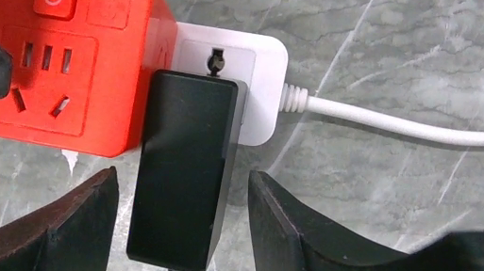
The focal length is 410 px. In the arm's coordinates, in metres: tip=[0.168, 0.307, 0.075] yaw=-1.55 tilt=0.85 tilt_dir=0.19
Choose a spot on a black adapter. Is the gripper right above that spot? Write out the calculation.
Black adapter: at (195, 103)
Going straight down, the gripper lands at: (183, 180)
Gap right in the image: about 0.007 m
Gap up in the image: about 0.028 m
Image right, in the arm's axes = (cos(yaw), sin(yaw)) = (cos(-1.55), sin(-1.55)) = (0.021, -1.000)
Image up, in the arm's axes = (-sin(yaw), cos(yaw)) = (1.000, 0.021)
Move = gap right * image right + gap up * image up = 0.007 * (0.021, -1.000) + 0.028 * (1.000, 0.021) = (0.028, -0.006) m
Goal = tip + move = (0.168, 0.307) + (0.028, -0.006) = (0.196, 0.301) m
Distance to move = sqrt(0.028^2 + (-0.006)^2) = 0.029 m
Lined up (within 0.02 m)? 0.029 >= 0.02, so no
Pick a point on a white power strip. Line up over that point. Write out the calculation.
White power strip: at (257, 55)
Going straight down, the gripper lands at: (183, 180)
Gap right in the image: about 0.024 m
Gap up in the image: about 0.050 m
Image right, in the arm's axes = (cos(yaw), sin(yaw)) = (cos(-1.55), sin(-1.55)) = (0.021, -1.000)
Image up, in the arm's axes = (-sin(yaw), cos(yaw)) = (1.000, 0.021)
Move = gap right * image right + gap up * image up = 0.024 * (0.021, -1.000) + 0.050 * (1.000, 0.021) = (0.051, -0.023) m
Goal = tip + move = (0.168, 0.307) + (0.051, -0.023) = (0.219, 0.284) m
Distance to move = sqrt(0.051^2 + (-0.023)^2) = 0.056 m
Lined up already (within 0.02 m)? 0.056 >= 0.02, so no
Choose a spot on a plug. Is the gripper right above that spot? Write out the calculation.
Plug: at (75, 15)
Going straight down, the gripper lands at: (183, 180)
Gap right in the image: about -0.028 m
Gap up in the image: about 0.055 m
Image right, in the arm's axes = (cos(yaw), sin(yaw)) = (cos(-1.55), sin(-1.55)) = (0.021, -1.000)
Image up, in the arm's axes = (-sin(yaw), cos(yaw)) = (1.000, 0.021)
Move = gap right * image right + gap up * image up = -0.028 * (0.021, -1.000) + 0.055 * (1.000, 0.021) = (0.054, 0.029) m
Goal = tip + move = (0.168, 0.307) + (0.054, 0.029) = (0.222, 0.336) m
Distance to move = sqrt(0.054^2 + 0.029^2) = 0.061 m
Lined up (within 0.02 m)? 0.061 >= 0.02, so no
